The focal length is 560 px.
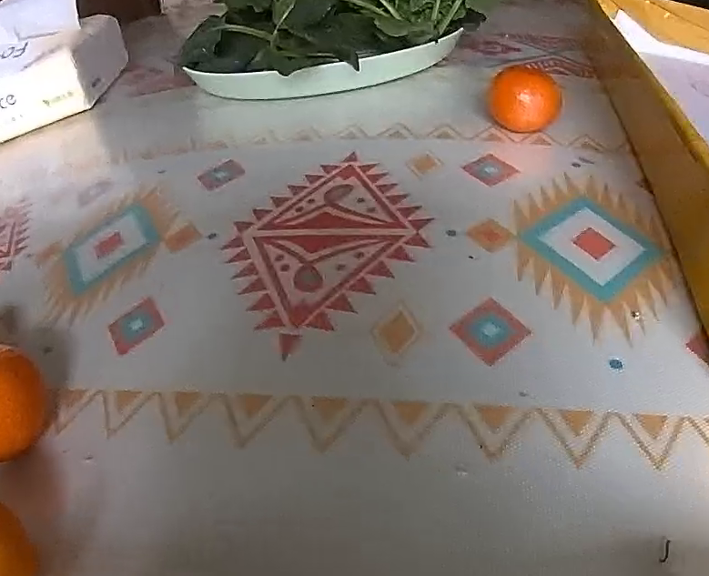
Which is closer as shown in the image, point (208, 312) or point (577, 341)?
point (577, 341)

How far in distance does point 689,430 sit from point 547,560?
5.5 centimetres

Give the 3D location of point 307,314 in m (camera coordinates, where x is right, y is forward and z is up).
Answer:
(-0.014, 0.169, -0.008)

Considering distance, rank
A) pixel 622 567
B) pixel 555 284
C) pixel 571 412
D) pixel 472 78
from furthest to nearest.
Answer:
pixel 472 78, pixel 555 284, pixel 571 412, pixel 622 567

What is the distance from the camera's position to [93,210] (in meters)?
0.243

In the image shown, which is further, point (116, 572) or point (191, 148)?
point (191, 148)

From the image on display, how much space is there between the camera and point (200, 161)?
0.256 meters

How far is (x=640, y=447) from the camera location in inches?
4.80

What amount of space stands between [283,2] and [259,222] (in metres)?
0.158

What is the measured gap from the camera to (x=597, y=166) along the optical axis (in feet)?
0.716

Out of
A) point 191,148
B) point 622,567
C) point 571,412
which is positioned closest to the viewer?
point 622,567

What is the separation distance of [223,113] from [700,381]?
26.4cm

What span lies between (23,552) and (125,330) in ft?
0.278

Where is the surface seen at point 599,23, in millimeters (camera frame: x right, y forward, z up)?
(130, 279, 163)

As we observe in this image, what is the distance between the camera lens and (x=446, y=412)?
13.7cm

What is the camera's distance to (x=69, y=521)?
0.420ft

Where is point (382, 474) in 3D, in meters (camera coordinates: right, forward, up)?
(0.006, 0.126, -0.044)

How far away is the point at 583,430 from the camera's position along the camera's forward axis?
0.128 metres

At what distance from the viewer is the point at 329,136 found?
25.5cm

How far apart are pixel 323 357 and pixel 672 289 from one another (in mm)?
113

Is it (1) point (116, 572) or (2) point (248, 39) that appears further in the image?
(2) point (248, 39)

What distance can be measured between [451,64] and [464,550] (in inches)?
11.18

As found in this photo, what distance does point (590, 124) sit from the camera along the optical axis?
24.8cm
